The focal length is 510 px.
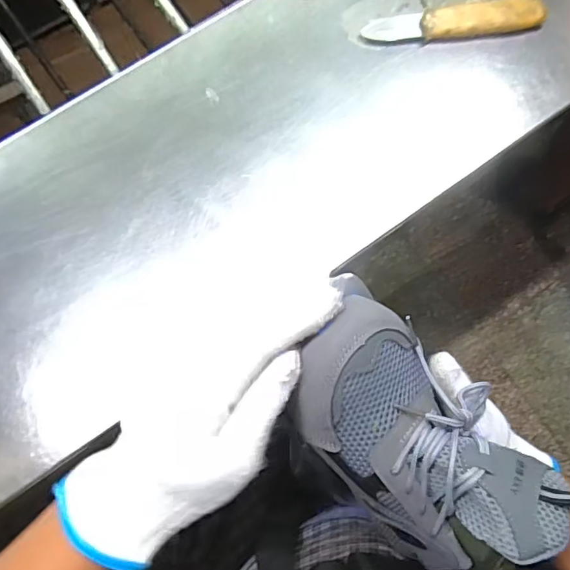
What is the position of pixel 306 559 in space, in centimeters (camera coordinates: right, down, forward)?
(1.7, 21.2, 38.3)

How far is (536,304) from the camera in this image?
1.113 metres

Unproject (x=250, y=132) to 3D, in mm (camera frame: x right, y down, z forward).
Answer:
(-27, -126, 438)

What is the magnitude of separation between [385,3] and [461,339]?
826 mm

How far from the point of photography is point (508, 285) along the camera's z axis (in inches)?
44.57

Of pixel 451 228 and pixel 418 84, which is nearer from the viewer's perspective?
pixel 418 84

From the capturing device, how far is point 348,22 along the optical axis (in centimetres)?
44.9

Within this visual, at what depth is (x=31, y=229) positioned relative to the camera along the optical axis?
429mm

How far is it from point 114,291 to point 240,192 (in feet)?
0.414

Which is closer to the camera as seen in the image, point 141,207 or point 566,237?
point 141,207

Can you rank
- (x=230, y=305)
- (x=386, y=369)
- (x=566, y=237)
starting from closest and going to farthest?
(x=386, y=369)
(x=230, y=305)
(x=566, y=237)

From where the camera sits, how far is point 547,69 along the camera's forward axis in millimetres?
438

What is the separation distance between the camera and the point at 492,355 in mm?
1096

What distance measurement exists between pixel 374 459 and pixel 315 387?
6.8 centimetres

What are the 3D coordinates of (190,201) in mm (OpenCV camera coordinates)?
(-74, -67, 429)

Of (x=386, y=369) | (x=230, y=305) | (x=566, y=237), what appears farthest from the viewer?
(x=566, y=237)

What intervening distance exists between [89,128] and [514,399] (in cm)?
99.7

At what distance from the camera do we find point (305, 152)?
1.421ft

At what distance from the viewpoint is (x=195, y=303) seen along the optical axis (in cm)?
41.6

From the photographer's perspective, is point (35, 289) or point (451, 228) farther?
point (451, 228)

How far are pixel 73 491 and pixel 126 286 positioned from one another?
164mm

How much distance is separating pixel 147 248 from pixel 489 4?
0.357 meters

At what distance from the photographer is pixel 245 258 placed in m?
0.421
